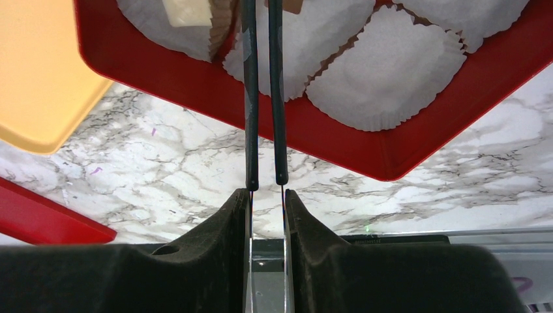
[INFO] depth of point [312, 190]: 317 mm
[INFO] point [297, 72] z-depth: 199 mm
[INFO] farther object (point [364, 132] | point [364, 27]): point [364, 132]
